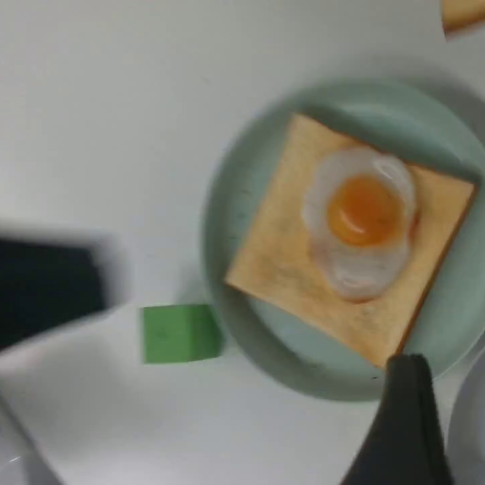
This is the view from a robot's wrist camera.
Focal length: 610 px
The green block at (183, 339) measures 47 millimeters across.
